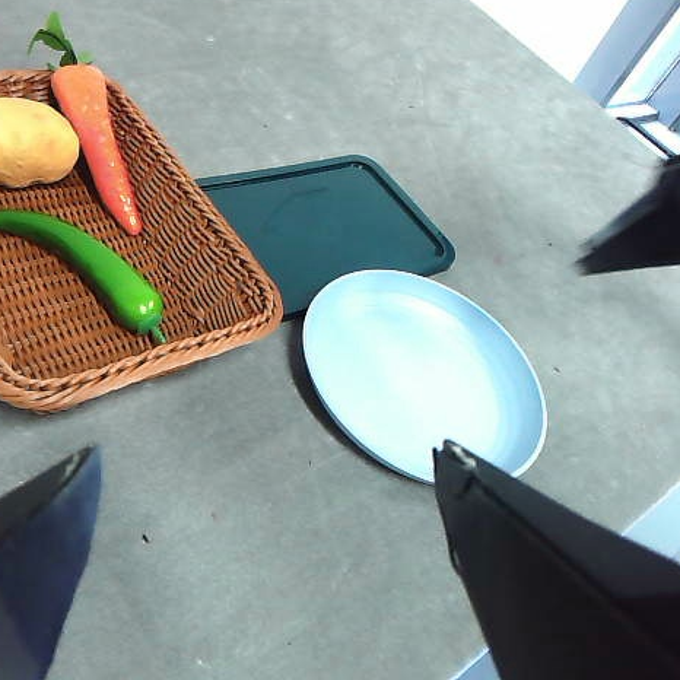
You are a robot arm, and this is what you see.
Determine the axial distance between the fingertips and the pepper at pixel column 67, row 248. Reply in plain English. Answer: The pepper at pixel column 67, row 248 is 12.8 inches ahead.
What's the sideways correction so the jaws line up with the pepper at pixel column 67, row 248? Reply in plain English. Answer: 5.4 inches left, more or less.
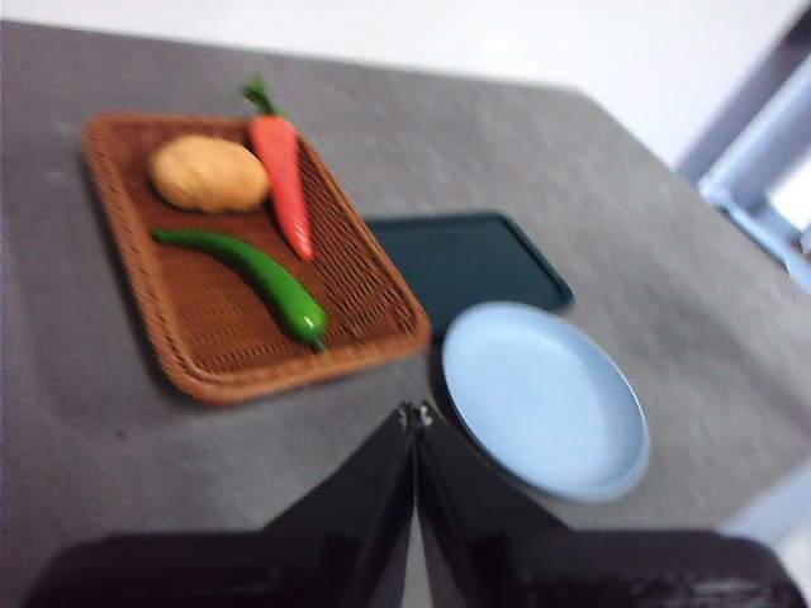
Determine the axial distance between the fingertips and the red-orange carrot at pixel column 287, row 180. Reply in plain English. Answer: The red-orange carrot at pixel column 287, row 180 is 15.9 inches ahead.
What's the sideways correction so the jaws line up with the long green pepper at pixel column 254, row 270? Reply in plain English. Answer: 5.0 inches left, more or less.
